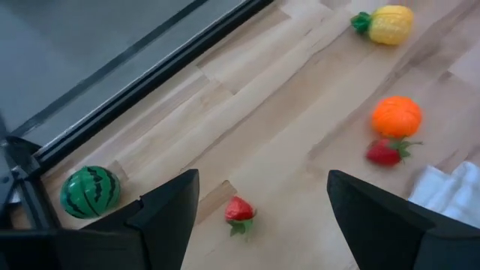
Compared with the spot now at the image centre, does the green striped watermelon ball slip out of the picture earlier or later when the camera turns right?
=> earlier
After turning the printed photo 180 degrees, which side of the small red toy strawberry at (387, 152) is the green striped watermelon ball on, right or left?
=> right
